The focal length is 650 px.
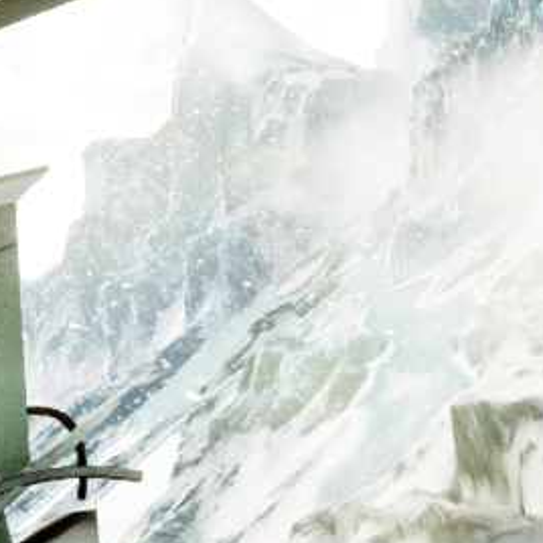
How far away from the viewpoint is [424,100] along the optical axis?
25.7 meters

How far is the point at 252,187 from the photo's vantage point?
52450 mm

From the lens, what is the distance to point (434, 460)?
676cm

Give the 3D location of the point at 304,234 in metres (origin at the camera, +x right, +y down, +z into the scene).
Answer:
(2.62, -2.88, 45.81)

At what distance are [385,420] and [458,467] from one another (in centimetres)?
485

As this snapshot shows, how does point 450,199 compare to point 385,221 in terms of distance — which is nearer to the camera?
point 450,199

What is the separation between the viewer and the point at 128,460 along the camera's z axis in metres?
21.7

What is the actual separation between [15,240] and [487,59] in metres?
19.7

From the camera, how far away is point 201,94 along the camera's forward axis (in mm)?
69770

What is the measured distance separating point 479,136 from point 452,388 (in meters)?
11.3

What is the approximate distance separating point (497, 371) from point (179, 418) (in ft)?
58.7

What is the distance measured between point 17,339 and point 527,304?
519 cm

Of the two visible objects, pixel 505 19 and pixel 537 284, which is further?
pixel 505 19

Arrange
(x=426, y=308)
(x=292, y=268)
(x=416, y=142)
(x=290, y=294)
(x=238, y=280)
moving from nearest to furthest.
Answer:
1. (x=426, y=308)
2. (x=416, y=142)
3. (x=290, y=294)
4. (x=292, y=268)
5. (x=238, y=280)

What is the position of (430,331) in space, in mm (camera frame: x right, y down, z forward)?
(3245, 1125, 12947)

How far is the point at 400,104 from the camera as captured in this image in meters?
49.6

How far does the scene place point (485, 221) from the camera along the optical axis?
15828 mm

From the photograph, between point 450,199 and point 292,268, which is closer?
point 450,199

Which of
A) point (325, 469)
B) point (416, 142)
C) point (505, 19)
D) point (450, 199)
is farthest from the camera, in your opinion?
point (416, 142)

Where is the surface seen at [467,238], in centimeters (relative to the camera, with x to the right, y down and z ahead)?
(487, -87, 1550)

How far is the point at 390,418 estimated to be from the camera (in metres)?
10.4

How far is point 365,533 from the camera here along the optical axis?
6.00 metres

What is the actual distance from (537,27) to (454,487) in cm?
1438
